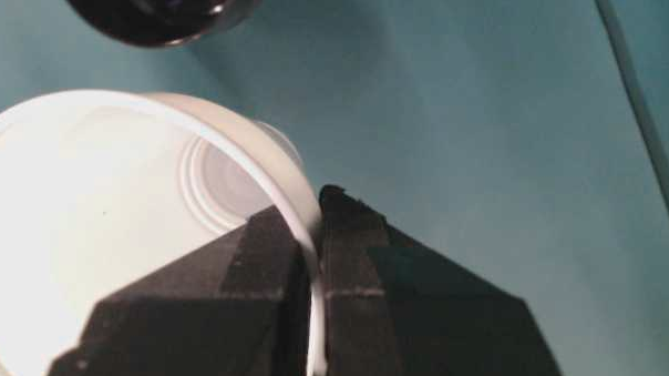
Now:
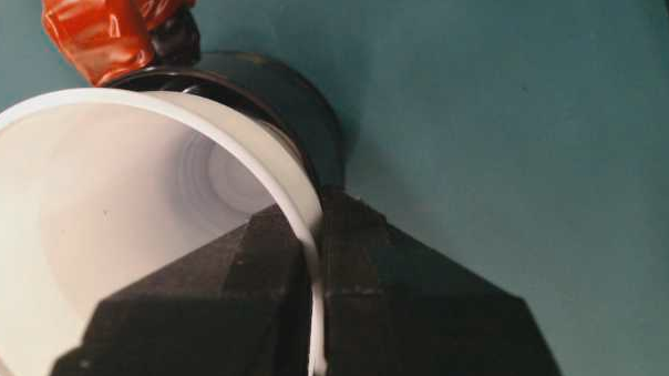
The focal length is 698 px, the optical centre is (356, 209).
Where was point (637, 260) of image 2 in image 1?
[515, 18]
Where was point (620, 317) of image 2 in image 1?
[507, 69]
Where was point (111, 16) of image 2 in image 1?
out of view
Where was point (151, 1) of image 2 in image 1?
out of view
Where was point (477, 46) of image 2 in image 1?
out of view
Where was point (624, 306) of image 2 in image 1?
[508, 59]
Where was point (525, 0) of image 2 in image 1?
out of view
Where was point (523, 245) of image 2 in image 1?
[425, 11]
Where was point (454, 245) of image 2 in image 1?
[372, 15]
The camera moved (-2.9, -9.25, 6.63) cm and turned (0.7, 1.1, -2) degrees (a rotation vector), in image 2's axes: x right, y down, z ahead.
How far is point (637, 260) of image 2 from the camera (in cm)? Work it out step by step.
Match in image 1: (515, 18)
Lens distortion: small
With the camera's turn undone = (515, 18) rotated by (-0.7, -1.1, 2) degrees = (507, 33)
Parallax in y = 33 - 260 = -227 px
Pixels from centre = 33 - 209 = -176 px
Depth = (focal length * move down - pixels from centre * move ahead) / parallax = (698 * (-9.25) - (-176) * 6.63) / (-227) = (-6456.5 - (-1166.88)) / (-227) = -5289.62 / (-227) = 23.3 cm
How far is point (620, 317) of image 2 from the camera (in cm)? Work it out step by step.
Match in image 1: (507, 69)
Lens distortion: small
With the camera's turn undone = (507, 69) rotated by (-0.7, -1.1, 2) degrees = (497, 83)
Parallax in y = 83 - 317 = -234 px
Pixels from centre = 83 - 209 = -126 px
Depth = (focal length * move down - pixels from centre * move ahead) / parallax = (698 * (-9.25) - (-126) * 6.63) / (-234) = (-6456.5 - (-835.38)) / (-234) = -5621.12 / (-234) = 24.0 cm
